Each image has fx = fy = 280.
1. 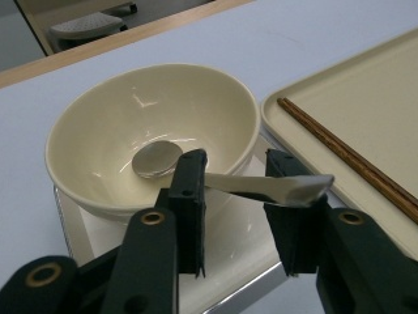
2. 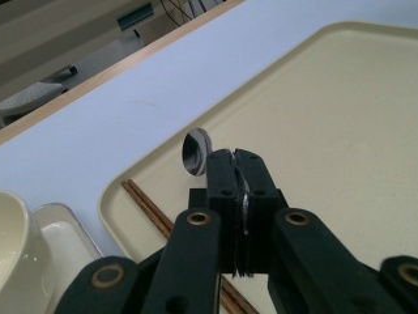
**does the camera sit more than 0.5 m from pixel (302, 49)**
no

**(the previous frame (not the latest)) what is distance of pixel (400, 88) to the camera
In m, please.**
0.261 m

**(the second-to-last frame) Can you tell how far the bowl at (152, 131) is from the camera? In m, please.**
0.217 m

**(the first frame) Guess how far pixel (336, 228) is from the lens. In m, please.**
0.067 m

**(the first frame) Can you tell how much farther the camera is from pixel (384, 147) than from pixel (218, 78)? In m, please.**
0.029 m

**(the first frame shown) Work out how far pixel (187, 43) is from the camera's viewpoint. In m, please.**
0.361 m

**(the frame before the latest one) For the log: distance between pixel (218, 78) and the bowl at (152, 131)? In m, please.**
0.066 m

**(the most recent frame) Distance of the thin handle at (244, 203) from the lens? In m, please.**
0.082 m

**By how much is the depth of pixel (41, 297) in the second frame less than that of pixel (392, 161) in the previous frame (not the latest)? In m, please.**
0.042 m

